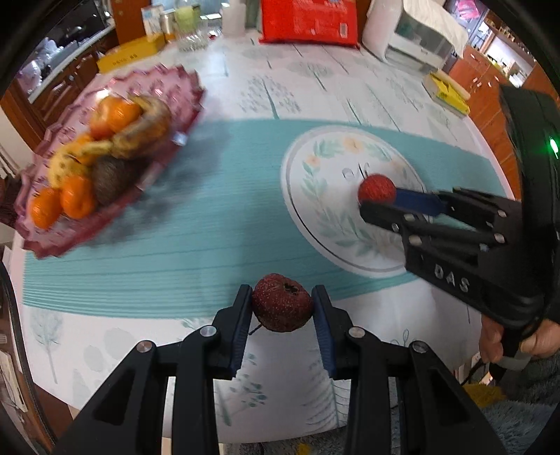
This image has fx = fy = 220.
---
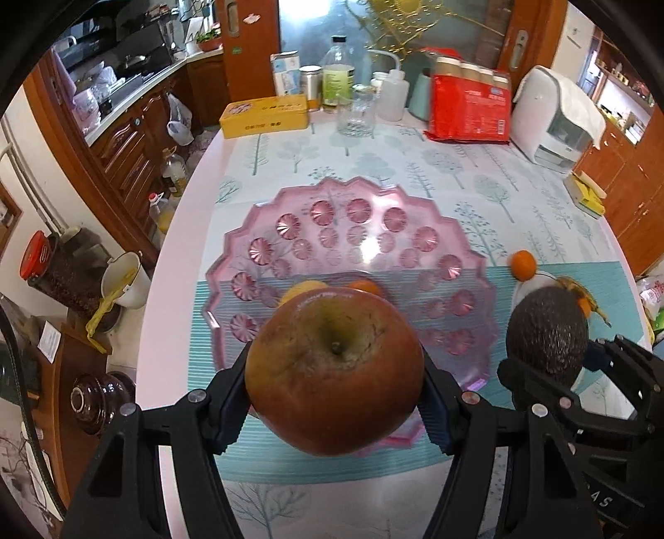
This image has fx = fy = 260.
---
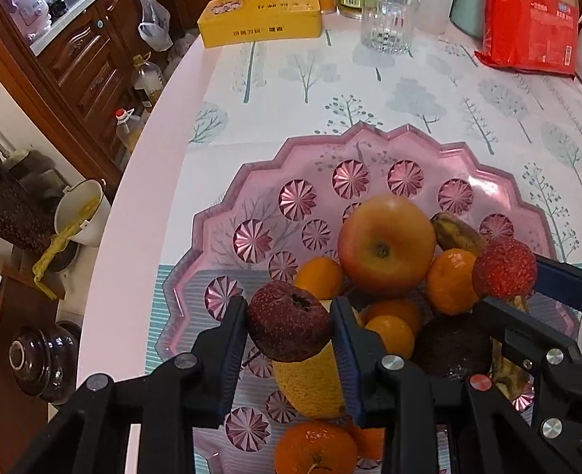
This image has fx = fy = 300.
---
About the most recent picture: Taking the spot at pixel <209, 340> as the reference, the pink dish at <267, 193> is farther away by 10.9 centimetres.
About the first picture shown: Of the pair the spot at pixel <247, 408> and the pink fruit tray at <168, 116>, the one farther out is the pink fruit tray at <168, 116>.
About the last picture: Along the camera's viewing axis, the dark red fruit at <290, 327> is 10.3 centimetres out.
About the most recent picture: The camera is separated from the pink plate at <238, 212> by 19.2 centimetres.
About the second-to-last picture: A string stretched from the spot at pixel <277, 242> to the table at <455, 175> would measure 36.1 centimetres.
